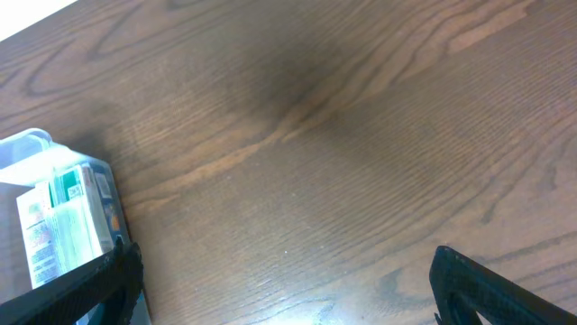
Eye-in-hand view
the point at [333, 188] distance from lens: 328 millimetres
the point at [525, 140] depth (from camera): 310 millimetres
the point at [178, 245] z-depth: 339 millimetres
line length the point at [334, 55] to the point at [525, 140]: 229 millimetres
the point at [500, 182] camera range: 305 millimetres
depth of the point at [352, 26]: 366 millimetres
the point at [334, 55] z-depth: 361 millimetres
camera-to-point at [541, 58] distance: 326 millimetres
